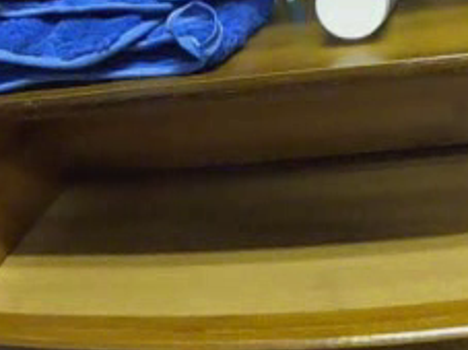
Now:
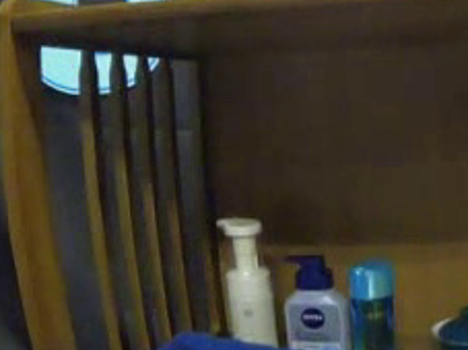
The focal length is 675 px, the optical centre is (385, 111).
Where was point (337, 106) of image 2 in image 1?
out of view
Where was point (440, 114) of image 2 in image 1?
out of view
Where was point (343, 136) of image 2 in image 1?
out of view
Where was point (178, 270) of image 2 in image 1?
out of view
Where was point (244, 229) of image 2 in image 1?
out of view
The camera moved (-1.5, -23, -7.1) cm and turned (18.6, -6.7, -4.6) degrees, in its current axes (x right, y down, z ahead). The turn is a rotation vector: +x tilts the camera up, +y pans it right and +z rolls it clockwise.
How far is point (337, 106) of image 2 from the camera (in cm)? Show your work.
Same point in image 1: out of view, so can't triangulate
Depth by eye ≈ 73.3 cm
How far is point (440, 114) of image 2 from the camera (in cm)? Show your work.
Same point in image 1: out of view, so can't triangulate
Depth by eye ≈ 72.0 cm
